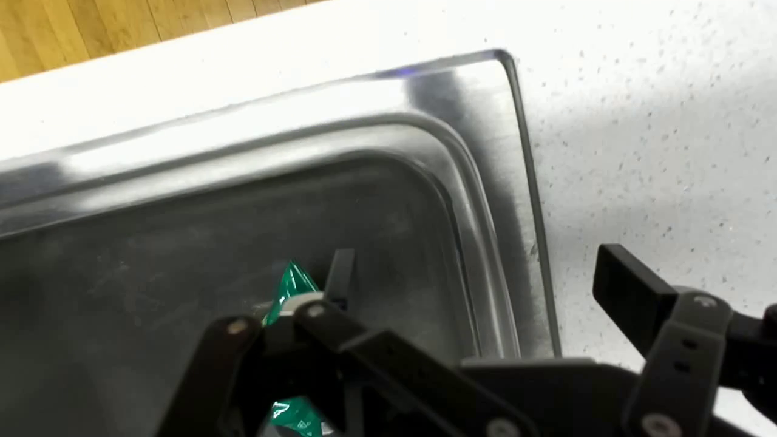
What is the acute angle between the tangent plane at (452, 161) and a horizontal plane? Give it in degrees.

7 deg

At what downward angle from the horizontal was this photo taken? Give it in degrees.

72 deg

